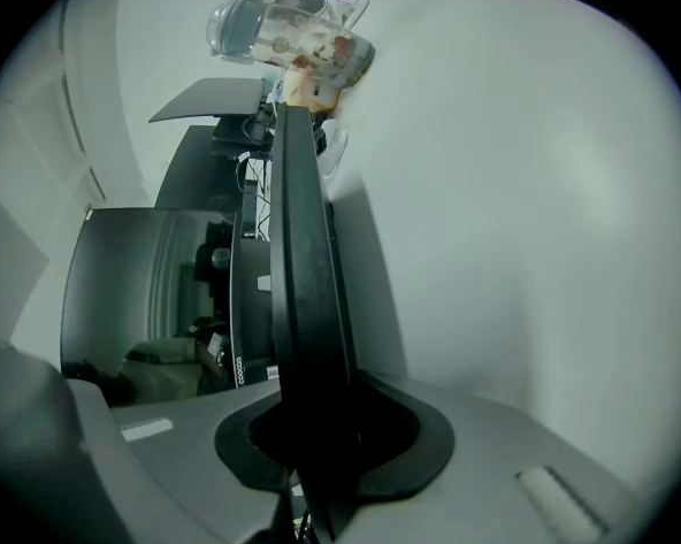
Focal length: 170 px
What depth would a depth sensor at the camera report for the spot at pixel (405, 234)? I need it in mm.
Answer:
114 millimetres.
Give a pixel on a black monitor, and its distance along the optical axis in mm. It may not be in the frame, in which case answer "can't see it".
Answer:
(305, 273), 84 millimetres
